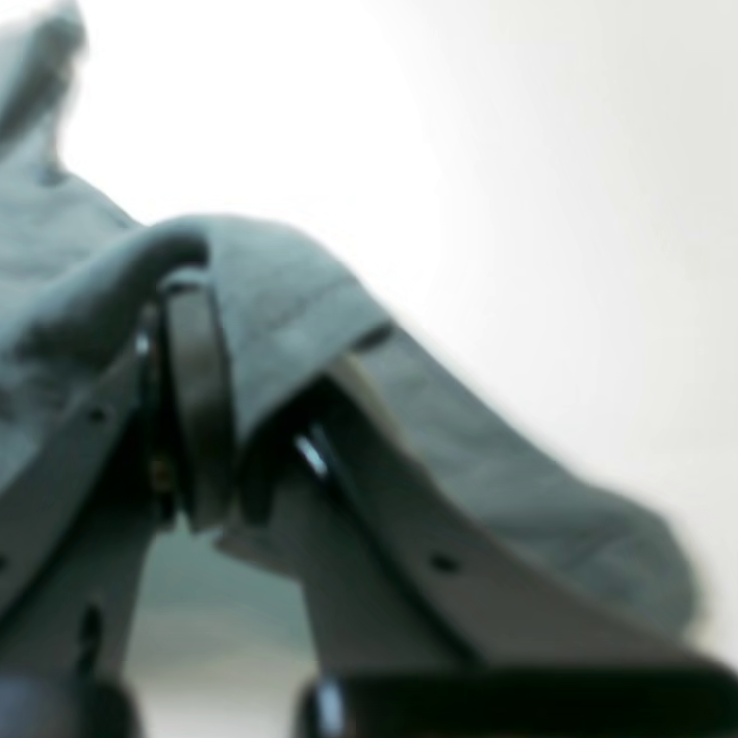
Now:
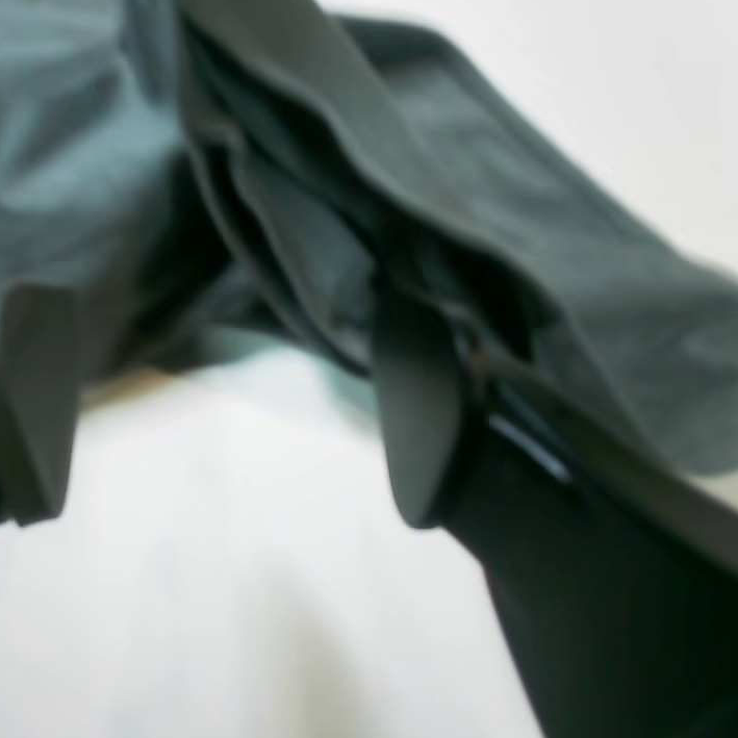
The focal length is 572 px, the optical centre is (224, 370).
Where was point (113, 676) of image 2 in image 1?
out of view
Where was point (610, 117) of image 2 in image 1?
[534, 352]
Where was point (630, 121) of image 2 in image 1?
[549, 355]
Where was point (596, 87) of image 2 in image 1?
[521, 329]
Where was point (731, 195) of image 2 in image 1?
[632, 414]
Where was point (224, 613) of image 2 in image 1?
out of view
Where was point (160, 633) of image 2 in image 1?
out of view
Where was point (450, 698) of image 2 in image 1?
out of view
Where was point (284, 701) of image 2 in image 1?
out of view
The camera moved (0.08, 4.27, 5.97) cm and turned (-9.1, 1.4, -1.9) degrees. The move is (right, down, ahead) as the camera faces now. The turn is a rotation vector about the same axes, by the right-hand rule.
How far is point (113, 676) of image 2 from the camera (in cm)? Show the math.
In image 1: out of view, so can't triangulate
Depth by eye ≈ 17.8 cm
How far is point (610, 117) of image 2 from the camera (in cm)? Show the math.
In image 1: (534, 352)
Lens distortion: small
Corrected for the turn = (534, 352) rotated by (9.1, -1.4, 1.9) degrees = (523, 271)
Disparity in y = 271 - 117 = 154 px
Pixels from centre = 271 - 370 = -99 px
Depth = (focal length · move down - pixels from centre · move ahead) / disparity = (572 · 4.27 - (-99) · 5.97) / 154 = (2442.44 - (-591.03)) / 154 = 3033.47 / 154 = 19.7 cm
